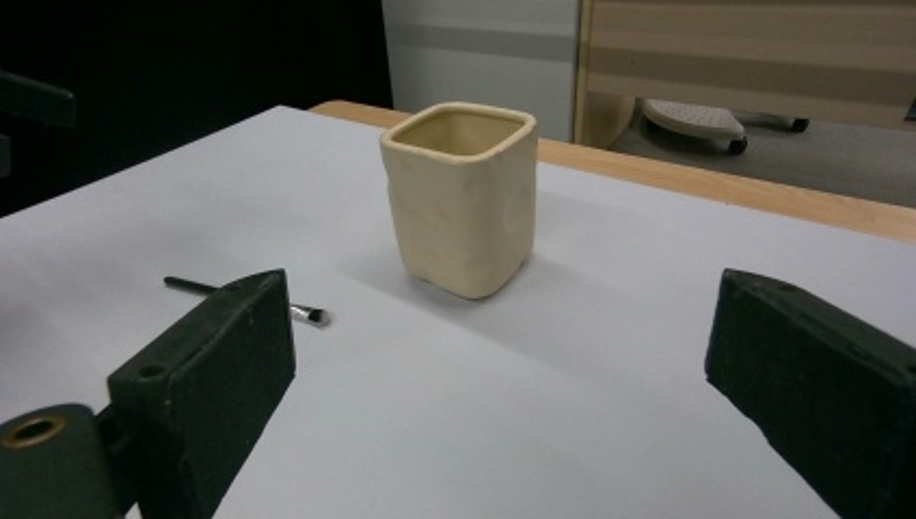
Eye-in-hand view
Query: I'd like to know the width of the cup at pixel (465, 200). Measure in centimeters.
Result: about 9 centimeters
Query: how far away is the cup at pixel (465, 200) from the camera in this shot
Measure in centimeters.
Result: about 27 centimeters
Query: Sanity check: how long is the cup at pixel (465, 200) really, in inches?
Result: about 5 inches
